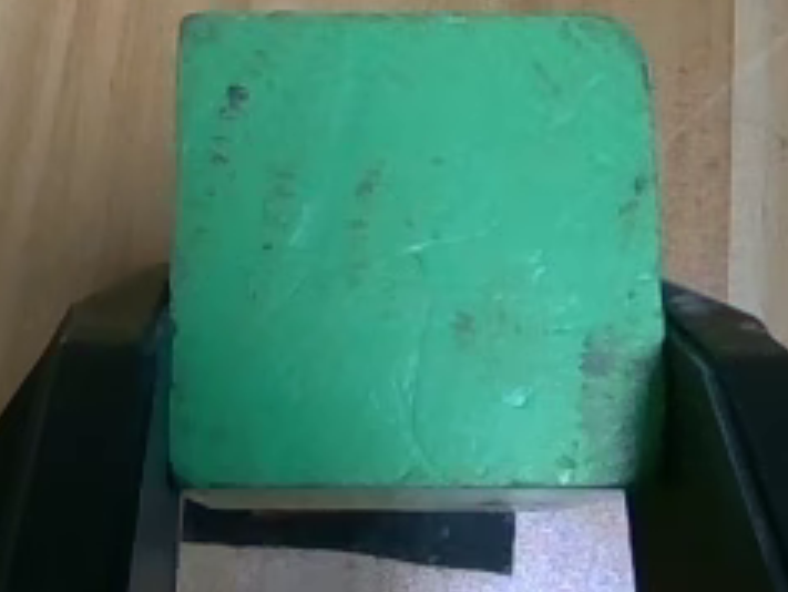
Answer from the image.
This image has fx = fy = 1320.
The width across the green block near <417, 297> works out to 3.9 centimetres.
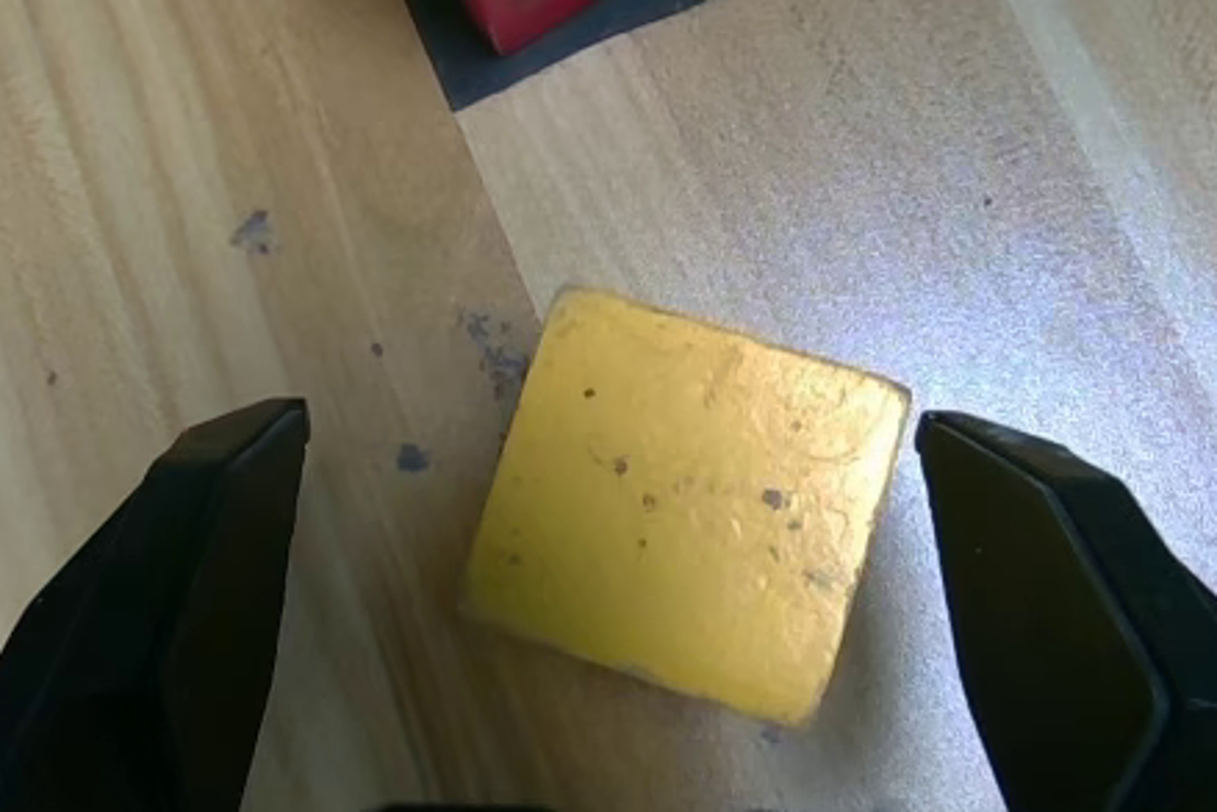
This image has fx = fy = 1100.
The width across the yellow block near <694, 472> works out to 3.9 centimetres.
